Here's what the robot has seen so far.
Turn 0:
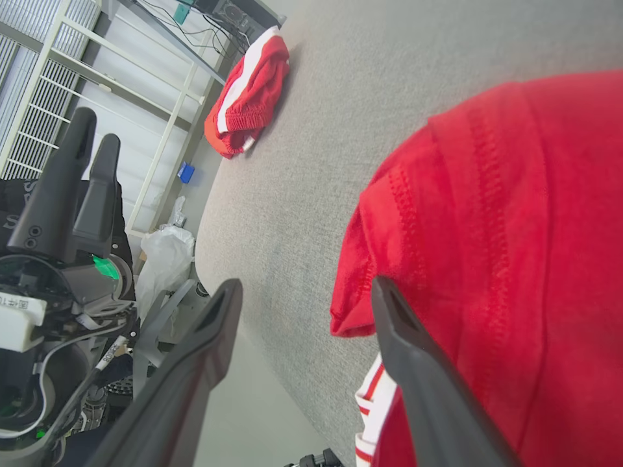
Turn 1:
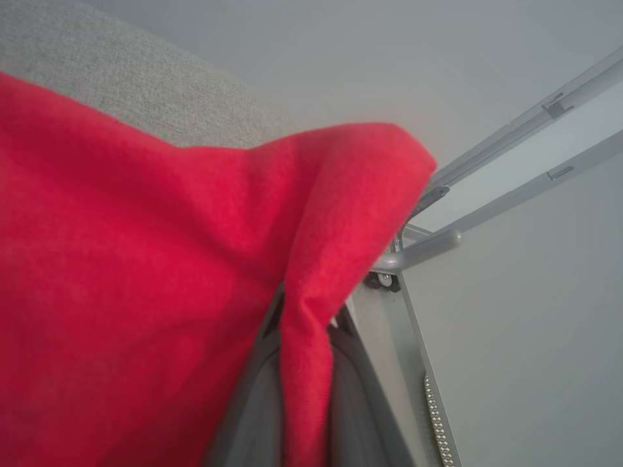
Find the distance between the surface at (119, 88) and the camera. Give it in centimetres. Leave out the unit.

16.9

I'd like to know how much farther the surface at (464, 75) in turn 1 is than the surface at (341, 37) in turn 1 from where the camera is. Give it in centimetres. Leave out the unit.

7.9

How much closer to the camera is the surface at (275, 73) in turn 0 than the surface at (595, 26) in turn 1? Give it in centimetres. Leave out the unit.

17.9

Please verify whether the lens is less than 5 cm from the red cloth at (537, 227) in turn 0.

No

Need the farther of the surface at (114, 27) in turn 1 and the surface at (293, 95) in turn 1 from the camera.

surface at (293, 95) in turn 1

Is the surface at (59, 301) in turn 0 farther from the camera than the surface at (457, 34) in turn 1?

No

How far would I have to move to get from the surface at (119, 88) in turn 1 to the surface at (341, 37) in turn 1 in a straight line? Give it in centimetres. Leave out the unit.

42.0

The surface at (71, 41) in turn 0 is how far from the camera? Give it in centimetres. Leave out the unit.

192.0

